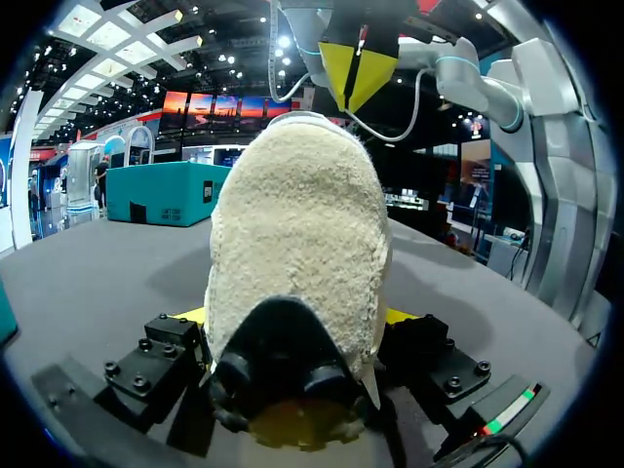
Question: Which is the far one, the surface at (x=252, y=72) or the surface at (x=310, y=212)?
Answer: the surface at (x=252, y=72)

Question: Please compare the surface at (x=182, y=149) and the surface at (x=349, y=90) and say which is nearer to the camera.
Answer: the surface at (x=349, y=90)

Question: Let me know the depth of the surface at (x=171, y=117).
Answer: 3.98 meters

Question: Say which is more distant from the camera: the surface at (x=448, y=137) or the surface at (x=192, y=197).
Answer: the surface at (x=448, y=137)

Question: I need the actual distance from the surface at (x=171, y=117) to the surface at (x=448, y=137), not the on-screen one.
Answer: 6.33 meters

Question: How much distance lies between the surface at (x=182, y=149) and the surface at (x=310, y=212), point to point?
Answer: 5.60 meters

